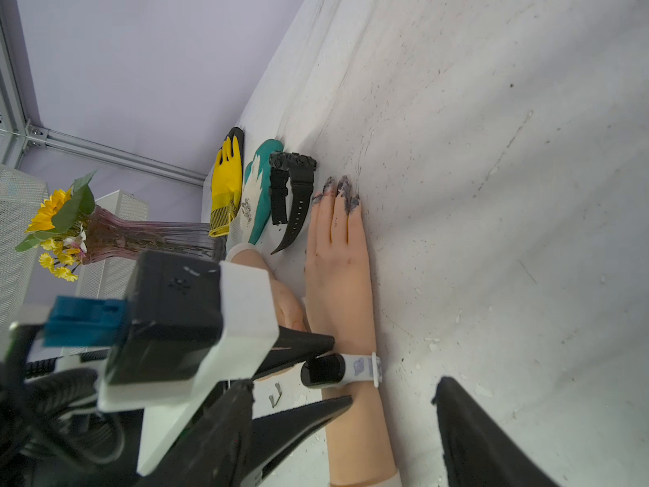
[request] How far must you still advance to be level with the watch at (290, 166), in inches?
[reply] 10.1 in forward.
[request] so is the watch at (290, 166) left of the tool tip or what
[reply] Yes.
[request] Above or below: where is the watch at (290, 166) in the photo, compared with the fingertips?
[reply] Above.
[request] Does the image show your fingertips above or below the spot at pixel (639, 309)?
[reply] Below.
